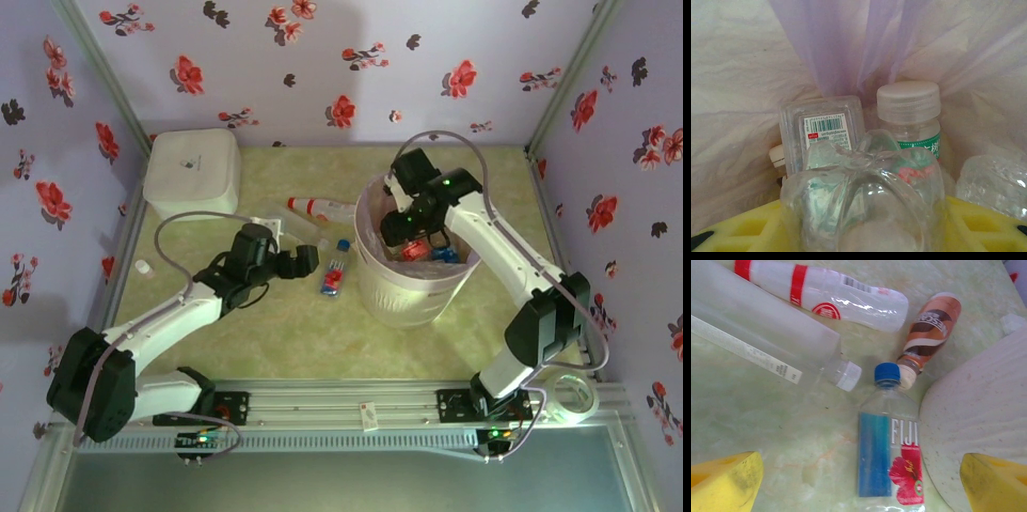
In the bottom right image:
how far do my fingers have to go to hit the Fiji bottle located at 890,455, each way
A: 3 cm to the left, then 7 cm down, then 7 cm forward
B: 3 cm to the left, then 7 cm up, then 7 cm forward
C: 3 cm to the right, then 7 cm up, then 7 cm forward
D: 3 cm to the right, then 7 cm down, then 7 cm forward
D

